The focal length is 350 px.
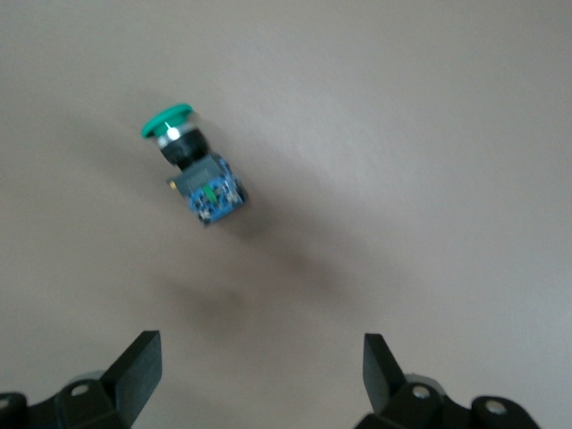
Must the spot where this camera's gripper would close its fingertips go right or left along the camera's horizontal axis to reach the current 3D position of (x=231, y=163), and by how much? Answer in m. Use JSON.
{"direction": "left", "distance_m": 0.031}

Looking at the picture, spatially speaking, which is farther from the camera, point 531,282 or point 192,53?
point 531,282

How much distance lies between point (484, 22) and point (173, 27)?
0.217 m

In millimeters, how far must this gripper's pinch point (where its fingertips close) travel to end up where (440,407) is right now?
85

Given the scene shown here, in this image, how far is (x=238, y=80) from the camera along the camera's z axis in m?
0.245

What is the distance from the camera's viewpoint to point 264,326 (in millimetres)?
272

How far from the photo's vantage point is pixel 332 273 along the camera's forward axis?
10.44 inches

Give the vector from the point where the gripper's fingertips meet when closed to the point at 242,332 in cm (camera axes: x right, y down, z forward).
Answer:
(-2.5, 3.3, 10.8)

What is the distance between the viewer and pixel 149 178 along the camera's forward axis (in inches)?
10.02

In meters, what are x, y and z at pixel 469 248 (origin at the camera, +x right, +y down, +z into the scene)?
(0.139, 0.025, 0.263)

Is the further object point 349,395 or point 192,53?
point 349,395

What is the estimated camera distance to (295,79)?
9.63 inches

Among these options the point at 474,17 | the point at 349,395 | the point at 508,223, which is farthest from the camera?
the point at 349,395

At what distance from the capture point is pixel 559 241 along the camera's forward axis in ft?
0.860

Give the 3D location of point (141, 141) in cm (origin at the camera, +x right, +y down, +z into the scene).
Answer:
(-10.7, -5.4, 25.1)

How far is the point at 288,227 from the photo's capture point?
10.24 inches

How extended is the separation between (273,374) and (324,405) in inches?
1.96

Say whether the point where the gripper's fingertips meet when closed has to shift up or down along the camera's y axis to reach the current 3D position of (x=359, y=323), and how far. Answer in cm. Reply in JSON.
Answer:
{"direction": "down", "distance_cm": 2.5}

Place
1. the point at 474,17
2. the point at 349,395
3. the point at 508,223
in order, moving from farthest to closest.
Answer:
the point at 349,395 > the point at 508,223 > the point at 474,17

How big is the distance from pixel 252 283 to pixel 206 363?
77mm

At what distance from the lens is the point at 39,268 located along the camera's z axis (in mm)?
264

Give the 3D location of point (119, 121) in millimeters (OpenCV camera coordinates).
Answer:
(-122, -68, 248)

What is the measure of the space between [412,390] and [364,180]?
17.1cm

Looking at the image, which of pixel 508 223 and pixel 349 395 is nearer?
pixel 508 223

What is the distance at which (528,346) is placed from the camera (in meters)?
0.275

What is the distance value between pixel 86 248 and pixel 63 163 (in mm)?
65

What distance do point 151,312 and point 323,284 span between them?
136 mm
